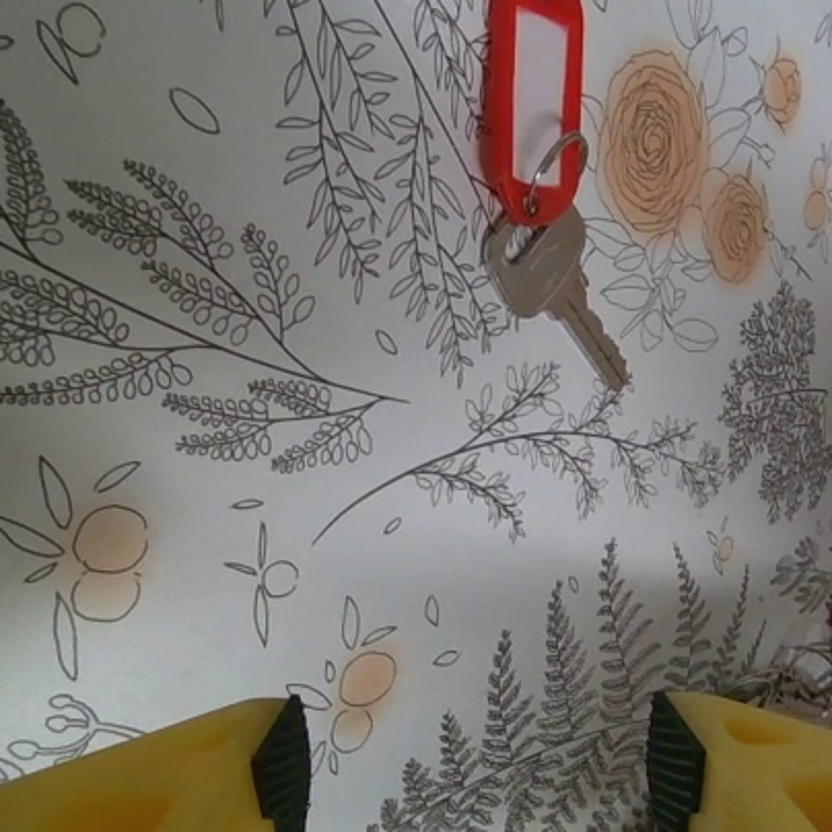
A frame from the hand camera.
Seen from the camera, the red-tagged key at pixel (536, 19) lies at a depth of 146 mm.
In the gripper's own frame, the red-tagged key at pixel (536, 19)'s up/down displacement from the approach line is 77 mm up.
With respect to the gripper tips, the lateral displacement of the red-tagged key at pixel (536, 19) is 11 mm right.
